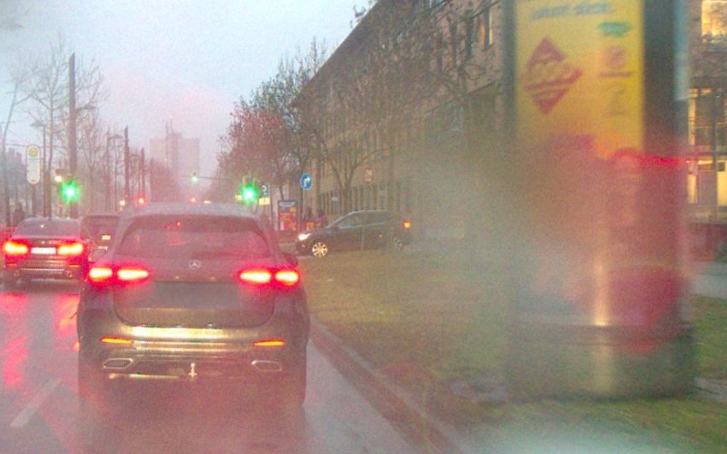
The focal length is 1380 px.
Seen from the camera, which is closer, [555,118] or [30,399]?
[30,399]

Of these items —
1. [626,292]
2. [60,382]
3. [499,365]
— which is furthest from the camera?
[499,365]

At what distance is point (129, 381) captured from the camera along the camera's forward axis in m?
10.1

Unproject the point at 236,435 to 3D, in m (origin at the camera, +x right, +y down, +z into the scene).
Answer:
(-0.93, 1.46, 10.12)

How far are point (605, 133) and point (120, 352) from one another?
408 centimetres

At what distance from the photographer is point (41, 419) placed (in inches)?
395

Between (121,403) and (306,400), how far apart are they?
1370 millimetres

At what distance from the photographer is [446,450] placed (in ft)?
30.5

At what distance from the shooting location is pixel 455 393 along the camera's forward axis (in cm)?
1112

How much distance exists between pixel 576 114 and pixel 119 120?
356 centimetres

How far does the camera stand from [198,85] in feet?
33.5

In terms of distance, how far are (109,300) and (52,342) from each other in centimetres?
51

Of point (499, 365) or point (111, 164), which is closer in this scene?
point (111, 164)

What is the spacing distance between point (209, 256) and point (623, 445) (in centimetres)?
342

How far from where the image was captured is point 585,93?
36.0 ft

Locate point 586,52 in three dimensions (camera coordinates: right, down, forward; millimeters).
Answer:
(1719, -1293, 10976)

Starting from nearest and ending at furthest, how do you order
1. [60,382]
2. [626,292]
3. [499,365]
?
1. [60,382]
2. [626,292]
3. [499,365]

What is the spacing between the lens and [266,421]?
1020cm

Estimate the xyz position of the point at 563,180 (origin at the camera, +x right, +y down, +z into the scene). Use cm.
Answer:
(156, -35, 1109)

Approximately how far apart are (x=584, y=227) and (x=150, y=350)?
11.6ft

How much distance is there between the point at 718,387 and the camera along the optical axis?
11.5m

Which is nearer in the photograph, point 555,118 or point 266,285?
point 266,285

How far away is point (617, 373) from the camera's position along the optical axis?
1089 centimetres
